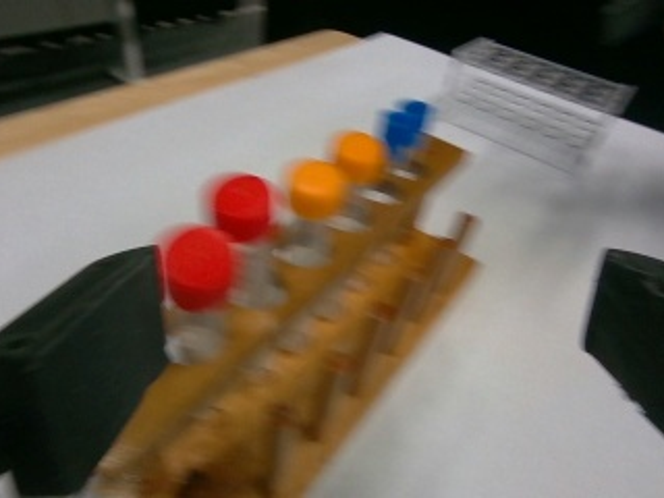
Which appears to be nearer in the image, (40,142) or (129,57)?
(40,142)

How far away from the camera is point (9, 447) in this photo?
5.9 centimetres

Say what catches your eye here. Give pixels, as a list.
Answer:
- clear plastic rack (538, 106)

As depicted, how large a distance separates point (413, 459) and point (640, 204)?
348 mm

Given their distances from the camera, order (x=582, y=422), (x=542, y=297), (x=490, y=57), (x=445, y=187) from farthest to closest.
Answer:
(x=490, y=57) > (x=445, y=187) > (x=542, y=297) > (x=582, y=422)

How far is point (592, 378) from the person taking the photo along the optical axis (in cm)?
26.2

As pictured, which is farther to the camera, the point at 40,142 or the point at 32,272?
the point at 40,142

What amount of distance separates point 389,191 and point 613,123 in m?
0.463

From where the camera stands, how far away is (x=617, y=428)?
0.786 feet

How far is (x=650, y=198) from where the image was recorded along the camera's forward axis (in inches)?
16.76

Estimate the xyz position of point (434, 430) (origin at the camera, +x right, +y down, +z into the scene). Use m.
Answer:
(0.052, 0.092, 0.227)

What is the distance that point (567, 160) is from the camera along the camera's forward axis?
0.448 metres

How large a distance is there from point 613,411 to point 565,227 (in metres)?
0.170

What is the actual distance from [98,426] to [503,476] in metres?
0.203

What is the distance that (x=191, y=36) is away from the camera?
227.5cm

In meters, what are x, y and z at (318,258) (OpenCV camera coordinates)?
(-0.005, 0.004, 0.180)

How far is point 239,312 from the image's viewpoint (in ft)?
0.521

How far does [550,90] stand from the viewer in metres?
0.448
